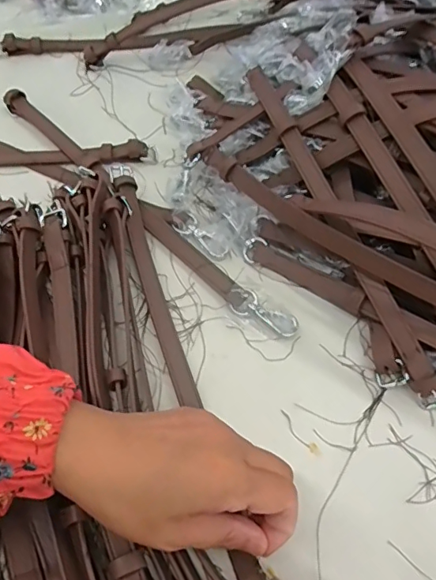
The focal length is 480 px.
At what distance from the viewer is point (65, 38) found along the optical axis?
1.858 ft

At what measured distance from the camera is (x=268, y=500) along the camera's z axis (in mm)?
252

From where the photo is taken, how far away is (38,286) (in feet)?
1.199

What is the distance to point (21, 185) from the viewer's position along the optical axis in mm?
438

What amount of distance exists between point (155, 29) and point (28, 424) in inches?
19.61

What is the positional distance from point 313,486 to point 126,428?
0.445 feet

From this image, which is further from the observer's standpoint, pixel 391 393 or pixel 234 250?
pixel 234 250

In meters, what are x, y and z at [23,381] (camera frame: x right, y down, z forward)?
(-0.109, 0.052, 0.264)

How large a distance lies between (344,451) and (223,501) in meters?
0.121

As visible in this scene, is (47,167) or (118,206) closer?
(118,206)

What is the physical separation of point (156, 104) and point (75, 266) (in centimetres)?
22.5

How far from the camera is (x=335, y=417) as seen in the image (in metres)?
0.342

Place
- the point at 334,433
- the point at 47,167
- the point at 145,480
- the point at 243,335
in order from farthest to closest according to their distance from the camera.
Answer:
1. the point at 47,167
2. the point at 243,335
3. the point at 334,433
4. the point at 145,480

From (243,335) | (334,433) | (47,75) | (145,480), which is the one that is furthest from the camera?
(47,75)

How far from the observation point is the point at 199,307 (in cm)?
38.3

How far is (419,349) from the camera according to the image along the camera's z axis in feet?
1.135

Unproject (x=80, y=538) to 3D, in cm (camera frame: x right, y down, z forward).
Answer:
(-7.6, 13.8, 25.8)

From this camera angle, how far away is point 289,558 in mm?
292

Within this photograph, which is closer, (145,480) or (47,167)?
(145,480)

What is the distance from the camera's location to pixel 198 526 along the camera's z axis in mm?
256

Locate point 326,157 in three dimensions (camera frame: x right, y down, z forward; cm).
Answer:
(8.8, -10.7, 39.7)

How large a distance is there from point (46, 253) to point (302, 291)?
0.674 ft

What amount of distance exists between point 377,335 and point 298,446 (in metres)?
0.103
